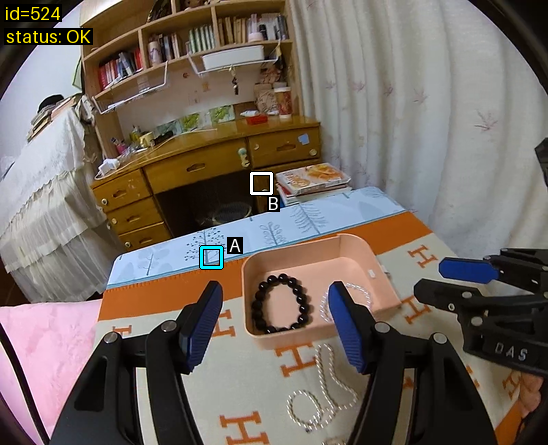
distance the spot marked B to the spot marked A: 67.8 cm.
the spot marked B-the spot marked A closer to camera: The spot marked A.
